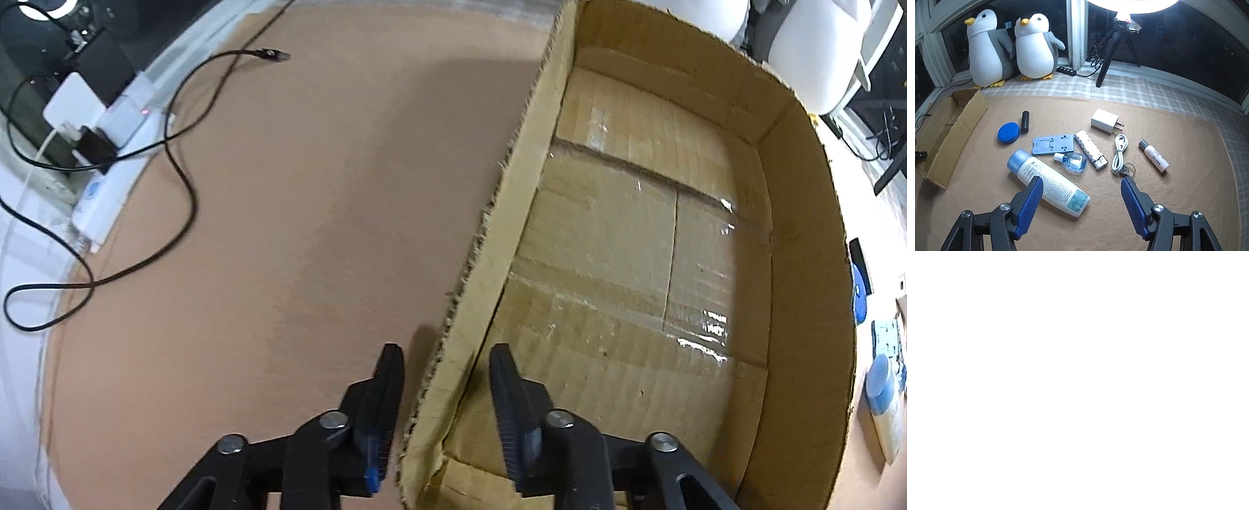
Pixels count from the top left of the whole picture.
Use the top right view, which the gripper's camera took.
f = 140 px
depth of the blue cap at pixel <1018, 161>
=> 21.4 centimetres or so.
Which would the camera see as farther away: the small white tube at pixel <1153, 155> or the black cylinder at pixel <1025, 121>?
=> The more distant is the black cylinder.
How far away does the blue plastic stand at pixel <1053, 144> sit from the point where this was shot?
=> About 26.1 centimetres.
